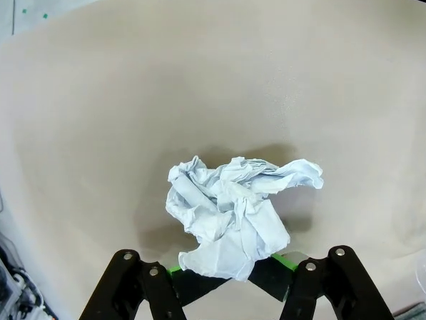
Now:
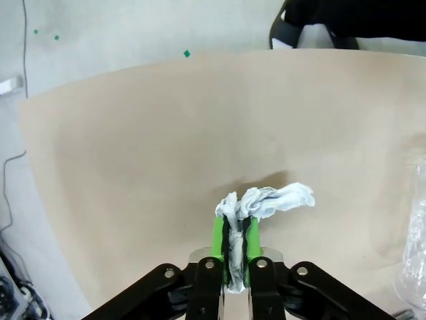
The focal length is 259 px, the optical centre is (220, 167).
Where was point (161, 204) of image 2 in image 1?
[137, 176]
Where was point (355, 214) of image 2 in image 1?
[382, 192]
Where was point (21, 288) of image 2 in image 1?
[14, 276]
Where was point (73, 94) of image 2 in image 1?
[30, 39]
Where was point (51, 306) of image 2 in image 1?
[45, 292]
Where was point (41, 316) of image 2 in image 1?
[35, 302]
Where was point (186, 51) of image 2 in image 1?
hidden
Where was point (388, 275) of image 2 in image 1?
[409, 264]
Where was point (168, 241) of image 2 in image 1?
[148, 225]
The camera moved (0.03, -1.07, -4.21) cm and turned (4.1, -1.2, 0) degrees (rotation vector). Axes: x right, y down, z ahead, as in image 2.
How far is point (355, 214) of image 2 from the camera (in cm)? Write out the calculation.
In image 1: (382, 192)
Lens distortion: too large to triangulate
Depth by eye ≈ 17.2 cm
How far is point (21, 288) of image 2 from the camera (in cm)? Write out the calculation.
In image 1: (14, 276)
Lens distortion: too large to triangulate
Depth by eye ≈ 123.4 cm
